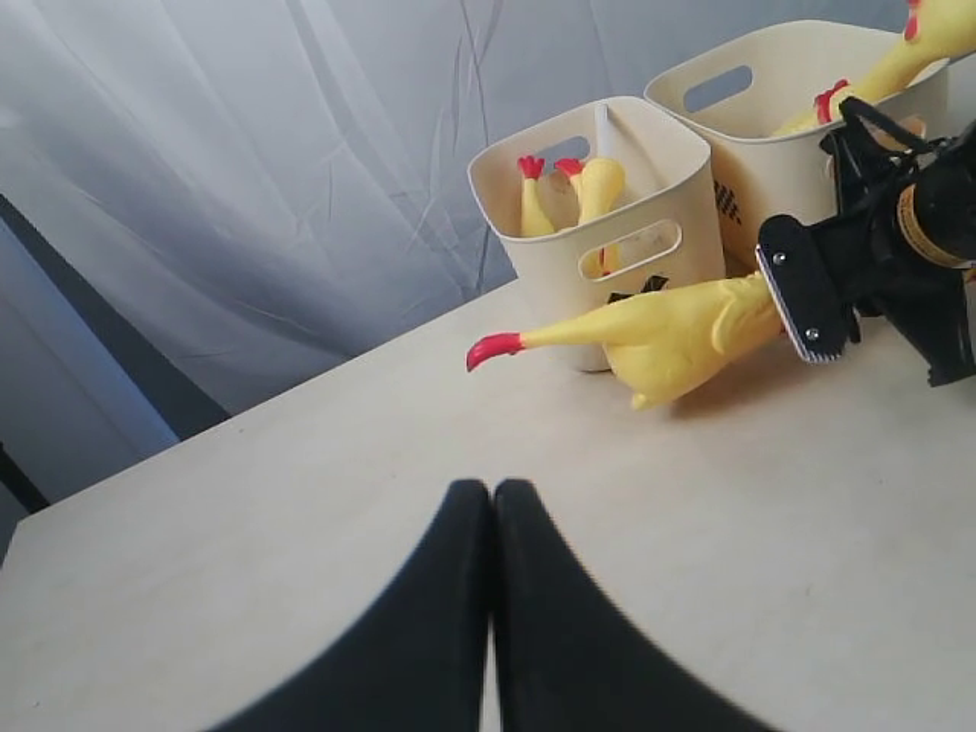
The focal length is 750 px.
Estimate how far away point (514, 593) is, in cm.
8.3
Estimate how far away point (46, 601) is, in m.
0.66
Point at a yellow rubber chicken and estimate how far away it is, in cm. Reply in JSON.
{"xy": [668, 339], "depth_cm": 52.3}
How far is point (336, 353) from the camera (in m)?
1.06
